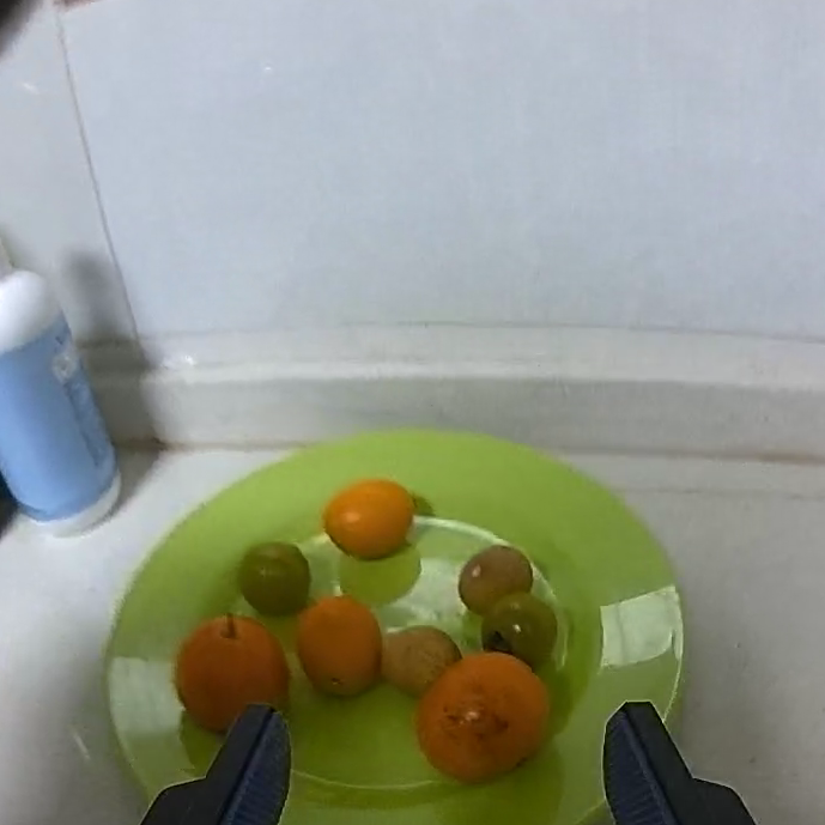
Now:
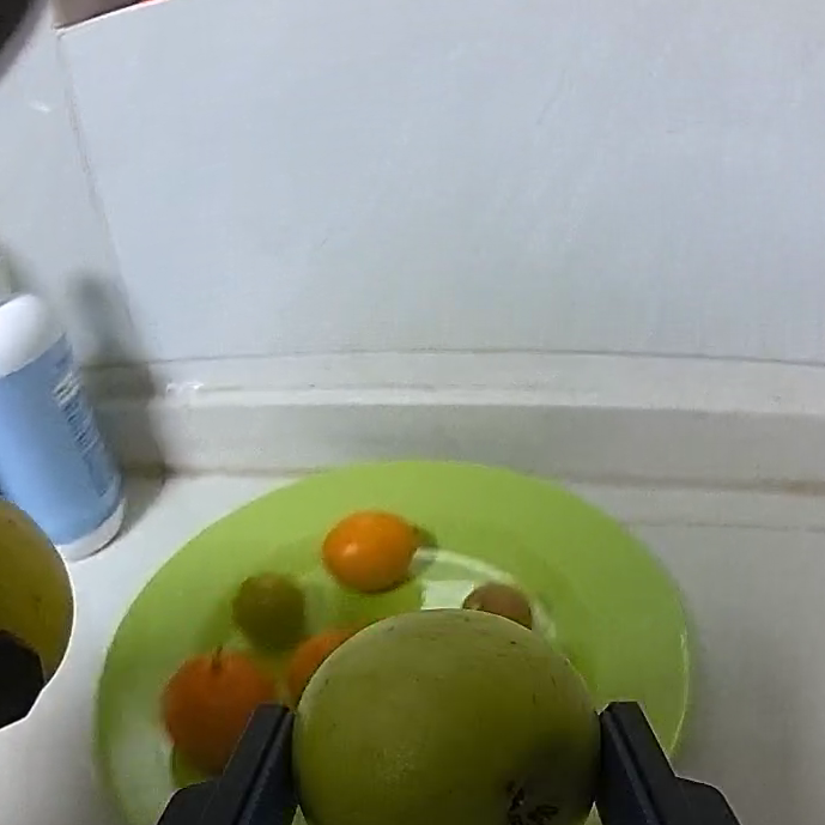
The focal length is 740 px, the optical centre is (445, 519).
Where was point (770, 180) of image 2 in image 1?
[753, 163]
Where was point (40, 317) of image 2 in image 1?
[39, 295]
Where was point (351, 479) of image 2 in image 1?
[346, 450]
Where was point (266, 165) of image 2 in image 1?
[263, 145]
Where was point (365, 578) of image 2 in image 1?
[365, 546]
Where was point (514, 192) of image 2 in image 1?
[506, 172]
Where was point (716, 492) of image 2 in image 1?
[699, 462]
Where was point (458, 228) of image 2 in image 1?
[451, 206]
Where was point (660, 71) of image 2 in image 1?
[649, 57]
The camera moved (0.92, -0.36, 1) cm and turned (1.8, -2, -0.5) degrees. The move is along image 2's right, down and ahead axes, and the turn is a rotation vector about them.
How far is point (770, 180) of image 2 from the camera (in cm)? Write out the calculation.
In image 1: (753, 163)
Lens distortion: too large to triangulate
Depth ≈ 25.9 cm
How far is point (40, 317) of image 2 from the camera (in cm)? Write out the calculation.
In image 1: (39, 295)
Lens distortion: too large to triangulate
Depth ≈ 28.3 cm
